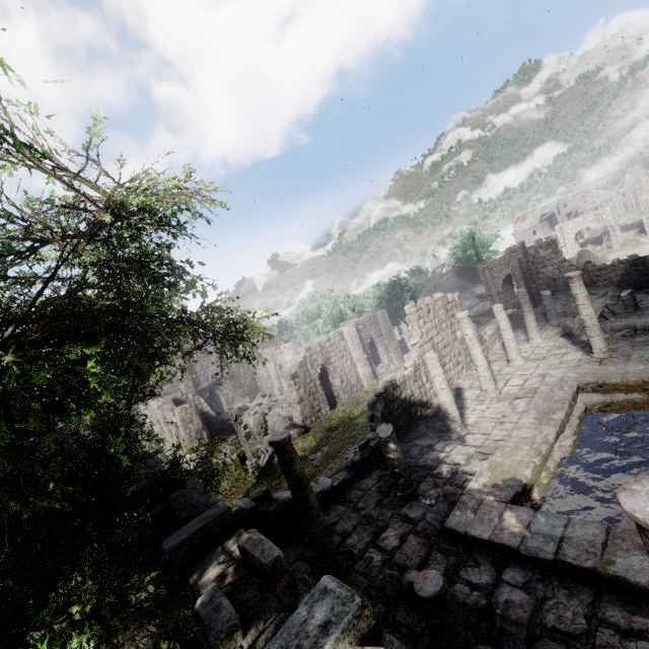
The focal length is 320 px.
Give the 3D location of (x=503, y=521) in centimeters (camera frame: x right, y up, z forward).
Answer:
(425, -468, 771)

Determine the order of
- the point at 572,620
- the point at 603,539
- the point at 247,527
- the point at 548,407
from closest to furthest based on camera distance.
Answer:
the point at 572,620, the point at 603,539, the point at 247,527, the point at 548,407

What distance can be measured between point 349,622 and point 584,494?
31.0 feet

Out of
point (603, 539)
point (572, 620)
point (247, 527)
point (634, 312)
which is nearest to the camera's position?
point (572, 620)

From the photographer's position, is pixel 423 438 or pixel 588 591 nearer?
pixel 588 591

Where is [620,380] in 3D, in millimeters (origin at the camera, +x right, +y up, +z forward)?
(10504, -2000, 11531)

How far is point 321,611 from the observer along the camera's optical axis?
213 centimetres

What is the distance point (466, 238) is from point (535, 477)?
2899 inches

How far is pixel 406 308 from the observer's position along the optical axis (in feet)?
56.2

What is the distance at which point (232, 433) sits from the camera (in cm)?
3156

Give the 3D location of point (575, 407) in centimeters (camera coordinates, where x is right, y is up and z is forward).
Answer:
(922, -304, 1192)

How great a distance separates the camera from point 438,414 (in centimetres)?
1498

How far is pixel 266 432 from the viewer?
27672mm

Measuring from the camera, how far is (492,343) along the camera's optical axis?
21.2 metres

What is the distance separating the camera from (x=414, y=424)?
49.0 ft

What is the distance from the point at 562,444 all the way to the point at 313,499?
27.3 feet

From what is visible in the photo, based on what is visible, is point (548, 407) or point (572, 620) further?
point (548, 407)

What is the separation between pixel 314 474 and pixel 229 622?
1672 centimetres

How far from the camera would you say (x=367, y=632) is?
203 cm

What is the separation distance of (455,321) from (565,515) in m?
12.6

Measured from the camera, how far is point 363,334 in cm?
3111

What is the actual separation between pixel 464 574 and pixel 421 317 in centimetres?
1153

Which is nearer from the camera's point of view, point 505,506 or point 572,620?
point 572,620
